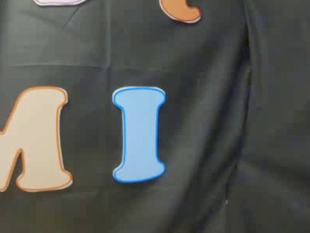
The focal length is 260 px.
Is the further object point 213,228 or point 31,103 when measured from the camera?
point 213,228

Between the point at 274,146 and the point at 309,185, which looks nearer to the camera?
the point at 309,185

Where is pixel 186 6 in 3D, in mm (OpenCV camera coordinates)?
(125, -436, 818)

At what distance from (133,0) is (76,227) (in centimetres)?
79.7

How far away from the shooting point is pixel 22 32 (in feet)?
1.951

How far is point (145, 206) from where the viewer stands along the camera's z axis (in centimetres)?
72.1

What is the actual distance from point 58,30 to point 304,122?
0.764 m

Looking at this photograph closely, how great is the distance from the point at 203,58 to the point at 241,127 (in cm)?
30.4

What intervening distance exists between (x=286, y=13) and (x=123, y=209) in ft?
2.970

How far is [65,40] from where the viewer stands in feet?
2.111

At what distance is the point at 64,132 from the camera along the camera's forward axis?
2.062 ft

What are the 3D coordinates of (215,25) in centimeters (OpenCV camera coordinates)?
(22.9, -37.6, 86.6)

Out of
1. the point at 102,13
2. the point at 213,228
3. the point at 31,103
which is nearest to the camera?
the point at 31,103

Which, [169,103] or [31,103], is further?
[169,103]

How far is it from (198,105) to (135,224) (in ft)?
1.520

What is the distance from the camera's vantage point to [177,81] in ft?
2.562

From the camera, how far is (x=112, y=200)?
2.227ft

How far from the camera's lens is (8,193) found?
1.813 ft

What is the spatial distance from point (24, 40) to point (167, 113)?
469 millimetres

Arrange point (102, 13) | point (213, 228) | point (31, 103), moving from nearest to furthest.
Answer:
point (31, 103) < point (102, 13) < point (213, 228)

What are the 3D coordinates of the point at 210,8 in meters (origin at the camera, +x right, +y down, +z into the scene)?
(0.220, -0.455, 0.867)

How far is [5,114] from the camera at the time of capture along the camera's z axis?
56.2 cm

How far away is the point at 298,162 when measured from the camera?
677 mm
